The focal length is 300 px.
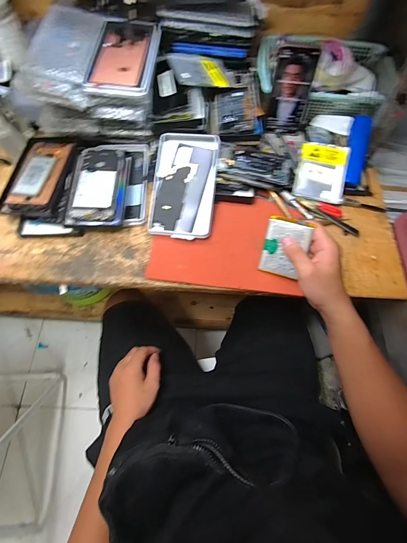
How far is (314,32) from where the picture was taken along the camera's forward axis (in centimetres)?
63.1

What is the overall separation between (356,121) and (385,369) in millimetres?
430

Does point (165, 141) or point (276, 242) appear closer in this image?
point (276, 242)

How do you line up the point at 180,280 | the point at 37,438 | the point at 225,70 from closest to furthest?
1. the point at 180,280
2. the point at 225,70
3. the point at 37,438

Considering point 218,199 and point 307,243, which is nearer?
point 307,243

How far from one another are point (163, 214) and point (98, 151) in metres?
0.18

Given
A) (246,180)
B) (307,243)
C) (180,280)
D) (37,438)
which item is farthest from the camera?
(37,438)

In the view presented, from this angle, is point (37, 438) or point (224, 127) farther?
point (37, 438)

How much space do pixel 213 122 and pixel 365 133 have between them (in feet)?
0.90

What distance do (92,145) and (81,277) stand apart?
0.900 feet

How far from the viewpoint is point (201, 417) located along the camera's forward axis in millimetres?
382

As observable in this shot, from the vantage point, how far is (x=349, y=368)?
413 mm

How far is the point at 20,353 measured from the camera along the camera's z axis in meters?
1.08

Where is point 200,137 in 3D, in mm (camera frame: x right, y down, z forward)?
(-5, -233, 518)

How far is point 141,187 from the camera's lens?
1.762ft

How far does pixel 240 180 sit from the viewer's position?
0.53 m

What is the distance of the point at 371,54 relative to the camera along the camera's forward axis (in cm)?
62.7

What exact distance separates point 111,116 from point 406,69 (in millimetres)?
468

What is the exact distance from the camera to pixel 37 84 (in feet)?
1.51

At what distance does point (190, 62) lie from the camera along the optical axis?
1.758ft

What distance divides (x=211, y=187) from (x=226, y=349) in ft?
1.17

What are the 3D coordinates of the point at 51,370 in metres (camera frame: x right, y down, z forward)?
(-0.540, 0.351, 1.063)

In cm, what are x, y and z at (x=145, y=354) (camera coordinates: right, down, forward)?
(-10.5, 15.1, 54.2)
